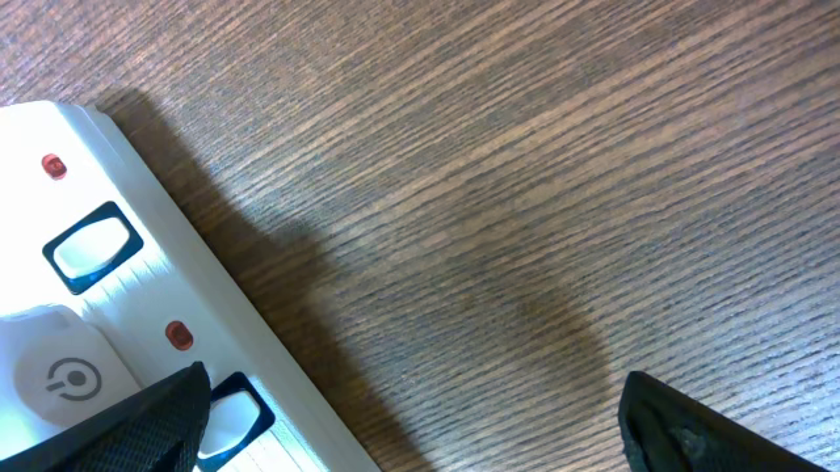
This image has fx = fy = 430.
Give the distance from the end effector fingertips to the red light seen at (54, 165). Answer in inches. Close to 4.1 in.
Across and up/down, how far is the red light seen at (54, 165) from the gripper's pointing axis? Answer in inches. Shift 3.6 in to the left and 1.7 in up.
